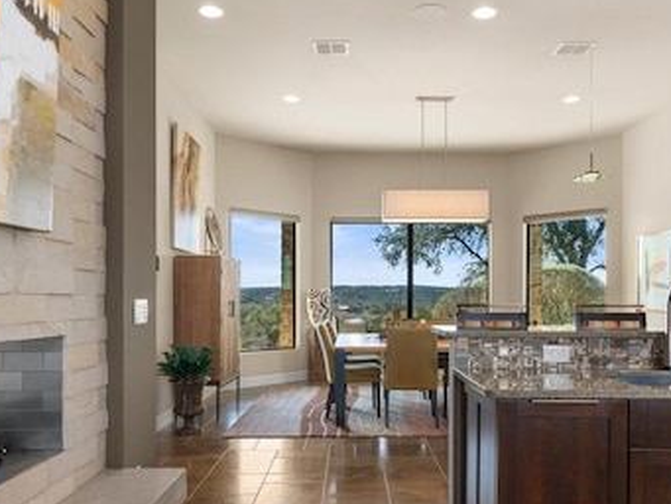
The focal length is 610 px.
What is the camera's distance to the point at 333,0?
4233 millimetres

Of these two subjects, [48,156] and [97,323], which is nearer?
[48,156]

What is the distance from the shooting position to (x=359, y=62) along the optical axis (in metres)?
5.33

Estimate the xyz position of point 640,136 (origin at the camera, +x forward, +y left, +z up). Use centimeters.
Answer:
(717, -357, 132)

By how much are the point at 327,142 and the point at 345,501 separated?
217 inches

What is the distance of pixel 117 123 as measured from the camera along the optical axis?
8.71ft

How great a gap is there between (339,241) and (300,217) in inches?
27.2

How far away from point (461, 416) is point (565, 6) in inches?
122

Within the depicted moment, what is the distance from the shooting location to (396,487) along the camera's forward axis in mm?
3637

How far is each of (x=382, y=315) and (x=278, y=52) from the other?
458 cm

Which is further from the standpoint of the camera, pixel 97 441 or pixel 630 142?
pixel 630 142

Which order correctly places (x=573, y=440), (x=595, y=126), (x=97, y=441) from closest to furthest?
(x=573, y=440) → (x=97, y=441) → (x=595, y=126)

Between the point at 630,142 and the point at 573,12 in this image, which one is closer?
the point at 573,12

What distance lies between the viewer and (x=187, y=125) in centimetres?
644

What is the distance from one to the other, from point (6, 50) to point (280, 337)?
6584 mm

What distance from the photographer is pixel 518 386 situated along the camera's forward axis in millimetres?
2097

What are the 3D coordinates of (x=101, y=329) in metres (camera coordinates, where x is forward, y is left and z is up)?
(2.54, 0.97, -0.33)

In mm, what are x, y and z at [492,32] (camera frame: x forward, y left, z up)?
(4710, -1188, 1632)

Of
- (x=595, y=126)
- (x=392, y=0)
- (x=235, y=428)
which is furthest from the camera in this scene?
(x=595, y=126)

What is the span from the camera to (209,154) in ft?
24.2

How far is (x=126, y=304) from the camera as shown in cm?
262

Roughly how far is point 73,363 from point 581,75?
5071mm

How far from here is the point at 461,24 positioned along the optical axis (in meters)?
4.58
